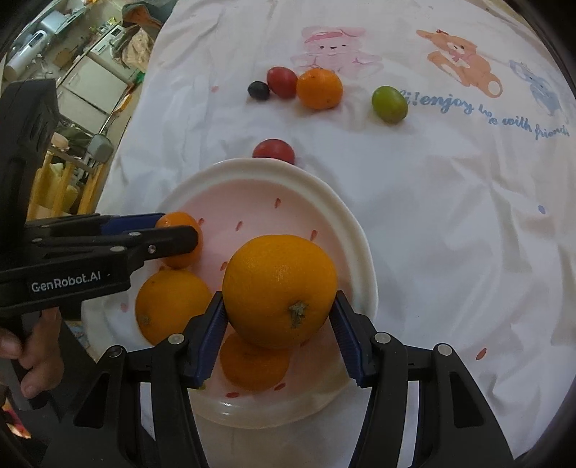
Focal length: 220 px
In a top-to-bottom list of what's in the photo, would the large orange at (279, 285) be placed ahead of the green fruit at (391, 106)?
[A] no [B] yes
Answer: [A] no
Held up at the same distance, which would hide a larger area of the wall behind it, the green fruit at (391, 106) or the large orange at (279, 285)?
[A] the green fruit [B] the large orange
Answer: [B] the large orange
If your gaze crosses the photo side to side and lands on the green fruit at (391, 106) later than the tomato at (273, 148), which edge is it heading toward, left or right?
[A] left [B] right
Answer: [B] right
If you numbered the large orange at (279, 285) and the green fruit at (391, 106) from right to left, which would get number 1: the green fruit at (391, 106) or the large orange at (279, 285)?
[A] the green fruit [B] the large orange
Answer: [A] the green fruit
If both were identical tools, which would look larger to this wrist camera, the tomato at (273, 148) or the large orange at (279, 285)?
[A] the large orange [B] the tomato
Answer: [A] the large orange
